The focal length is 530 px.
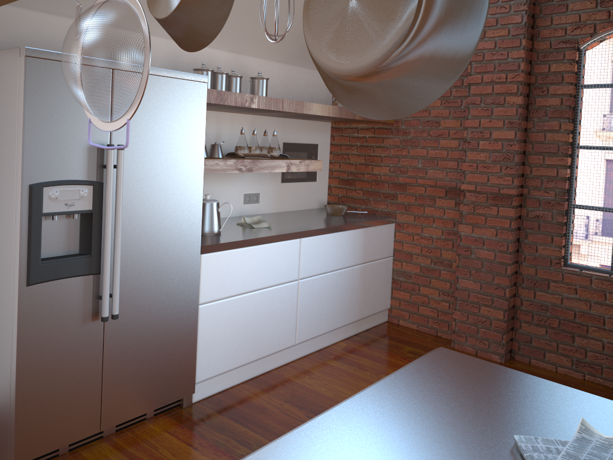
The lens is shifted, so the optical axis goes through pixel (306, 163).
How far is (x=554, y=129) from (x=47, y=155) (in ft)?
10.00

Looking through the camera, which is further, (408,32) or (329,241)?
(329,241)

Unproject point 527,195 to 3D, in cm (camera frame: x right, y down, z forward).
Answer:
(153, 22, 365)

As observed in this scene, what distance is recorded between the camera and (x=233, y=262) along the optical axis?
9.83 ft

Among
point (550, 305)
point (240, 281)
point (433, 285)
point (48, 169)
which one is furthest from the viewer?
point (433, 285)

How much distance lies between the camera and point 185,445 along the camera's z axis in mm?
2467

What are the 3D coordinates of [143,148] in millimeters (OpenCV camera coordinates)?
(-775, -71, 2503)

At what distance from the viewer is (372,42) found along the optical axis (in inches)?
22.9

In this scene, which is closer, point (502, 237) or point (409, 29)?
point (409, 29)

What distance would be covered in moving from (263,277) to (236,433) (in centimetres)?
88

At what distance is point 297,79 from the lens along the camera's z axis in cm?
437

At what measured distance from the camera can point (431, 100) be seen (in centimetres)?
60

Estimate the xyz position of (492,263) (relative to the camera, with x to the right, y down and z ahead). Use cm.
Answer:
(129, 70, 367)

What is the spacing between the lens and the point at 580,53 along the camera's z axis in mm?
3489

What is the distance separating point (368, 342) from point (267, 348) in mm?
951

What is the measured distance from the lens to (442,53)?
0.56m

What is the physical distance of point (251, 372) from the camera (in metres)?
3.18

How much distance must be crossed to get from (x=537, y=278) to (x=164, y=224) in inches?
99.9

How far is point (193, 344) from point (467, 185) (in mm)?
2163

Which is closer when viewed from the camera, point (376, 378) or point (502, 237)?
point (376, 378)

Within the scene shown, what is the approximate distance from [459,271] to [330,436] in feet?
9.98

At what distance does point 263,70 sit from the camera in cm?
407

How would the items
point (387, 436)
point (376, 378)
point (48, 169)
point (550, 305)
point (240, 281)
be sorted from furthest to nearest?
point (550, 305) → point (376, 378) → point (240, 281) → point (48, 169) → point (387, 436)
